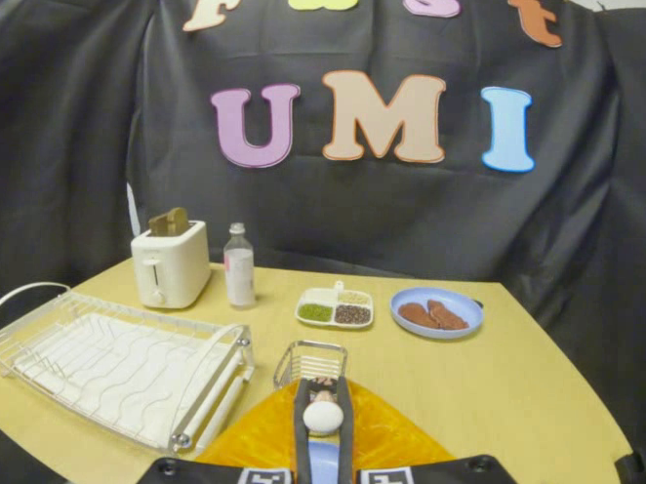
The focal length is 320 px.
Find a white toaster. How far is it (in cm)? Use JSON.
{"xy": [171, 263], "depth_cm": 59.4}
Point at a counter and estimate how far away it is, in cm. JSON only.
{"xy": [526, 383], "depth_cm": 42.1}
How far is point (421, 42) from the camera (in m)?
0.738
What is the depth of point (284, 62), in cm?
81.7
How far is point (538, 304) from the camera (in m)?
0.878
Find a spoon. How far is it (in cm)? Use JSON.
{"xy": [324, 418], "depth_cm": 10.4}
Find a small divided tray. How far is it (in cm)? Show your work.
Position in the image: (336, 307)
Endpoints: (298, 301), (373, 308)
Size in the image = √((373 - 298)² + (308 - 301)²) = 75 px
Actual size ≈ 16.2 cm
Depth = focal length × actual size / size in the image = 320 × 16.2 / 75 = 69.1 cm
